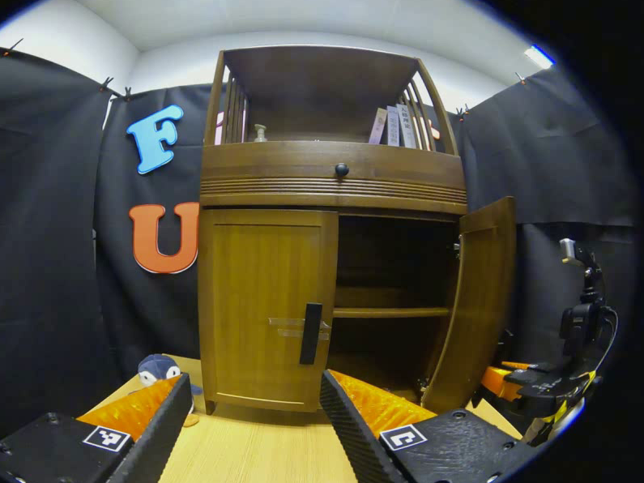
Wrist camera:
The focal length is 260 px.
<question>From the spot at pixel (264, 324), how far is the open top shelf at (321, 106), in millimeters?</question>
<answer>about 817 mm</answer>
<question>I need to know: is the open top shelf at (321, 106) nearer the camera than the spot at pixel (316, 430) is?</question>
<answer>no</answer>
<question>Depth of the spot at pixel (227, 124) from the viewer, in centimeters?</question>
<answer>about 57.0 cm</answer>
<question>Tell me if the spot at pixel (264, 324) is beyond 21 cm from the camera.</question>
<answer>yes</answer>
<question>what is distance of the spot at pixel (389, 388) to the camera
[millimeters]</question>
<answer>about 564 mm</answer>
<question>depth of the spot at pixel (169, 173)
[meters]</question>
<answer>about 0.819 m</answer>
